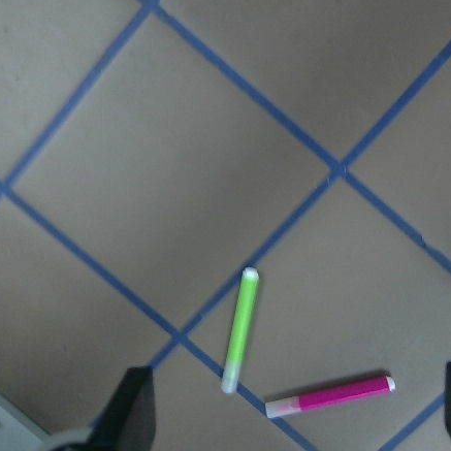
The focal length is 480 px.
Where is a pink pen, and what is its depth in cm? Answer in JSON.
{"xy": [379, 386], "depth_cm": 47.8}
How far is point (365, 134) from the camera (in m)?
0.454
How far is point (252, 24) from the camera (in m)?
0.446
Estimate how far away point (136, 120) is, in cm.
46.8
